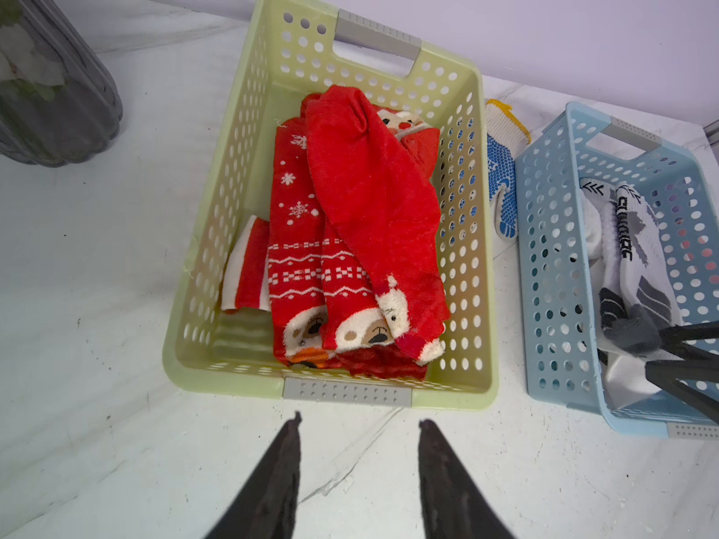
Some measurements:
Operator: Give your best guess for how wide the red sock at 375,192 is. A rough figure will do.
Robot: 0.08 meters
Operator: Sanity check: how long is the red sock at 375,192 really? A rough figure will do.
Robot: 0.18 meters
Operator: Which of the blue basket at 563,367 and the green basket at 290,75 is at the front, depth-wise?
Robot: the blue basket
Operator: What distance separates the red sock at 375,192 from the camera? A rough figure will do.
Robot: 0.24 meters
